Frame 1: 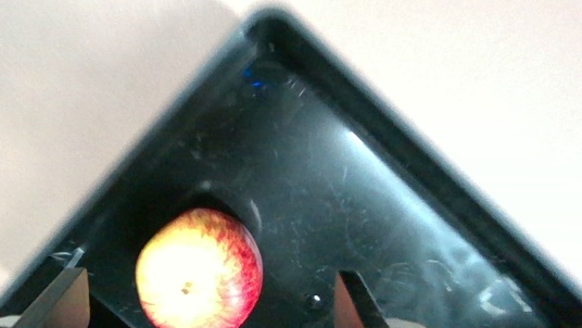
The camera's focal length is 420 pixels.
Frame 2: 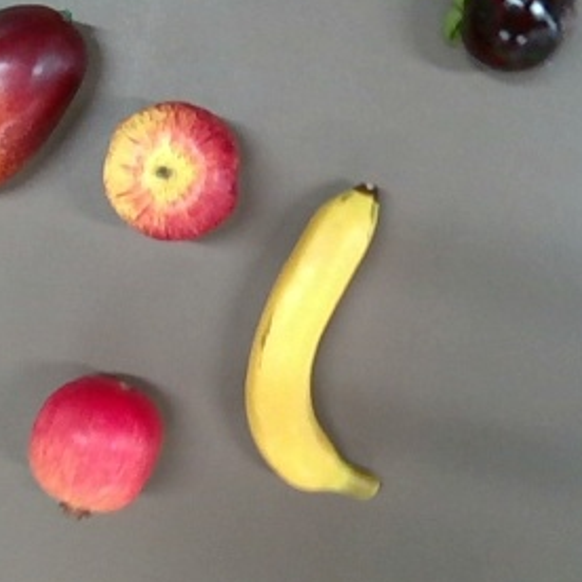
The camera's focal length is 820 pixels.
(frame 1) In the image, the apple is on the left.
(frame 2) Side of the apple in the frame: left.
